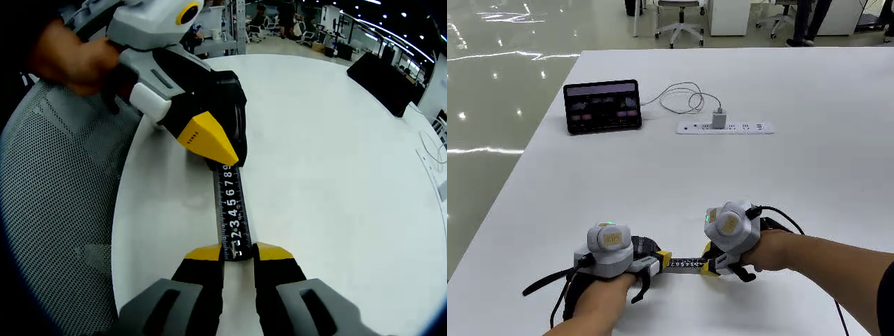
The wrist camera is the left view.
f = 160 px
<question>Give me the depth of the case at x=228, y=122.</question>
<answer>Approx. 12.5 centimetres</answer>
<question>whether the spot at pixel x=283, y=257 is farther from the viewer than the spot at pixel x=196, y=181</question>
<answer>No</answer>
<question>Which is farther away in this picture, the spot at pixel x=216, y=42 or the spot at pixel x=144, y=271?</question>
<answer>The spot at pixel x=216, y=42</answer>
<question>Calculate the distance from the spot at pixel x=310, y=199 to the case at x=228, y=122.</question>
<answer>Approx. 10.9 centimetres</answer>
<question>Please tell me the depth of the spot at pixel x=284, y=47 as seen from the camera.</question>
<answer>Approx. 285.8 centimetres</answer>
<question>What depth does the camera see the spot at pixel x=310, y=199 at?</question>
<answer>Approx. 13.8 centimetres</answer>
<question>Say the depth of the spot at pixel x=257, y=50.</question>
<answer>Approx. 264.2 centimetres</answer>
